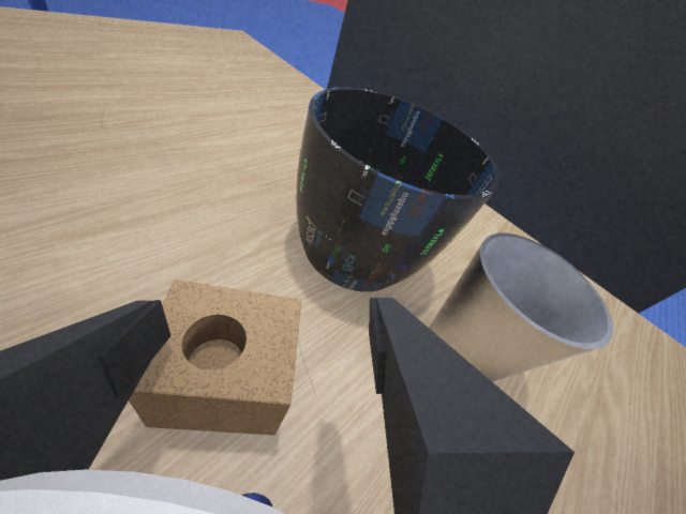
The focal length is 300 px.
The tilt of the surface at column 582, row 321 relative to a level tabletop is 82 degrees.
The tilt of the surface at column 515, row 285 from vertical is 8 degrees.
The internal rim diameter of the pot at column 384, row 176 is 12.1 cm.
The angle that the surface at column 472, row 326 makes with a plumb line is 8 degrees.
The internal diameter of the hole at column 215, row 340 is 2.6 cm.
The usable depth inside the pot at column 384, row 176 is 10.7 cm.
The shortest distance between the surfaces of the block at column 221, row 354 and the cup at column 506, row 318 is 9.6 cm.
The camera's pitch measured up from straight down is 45 degrees.
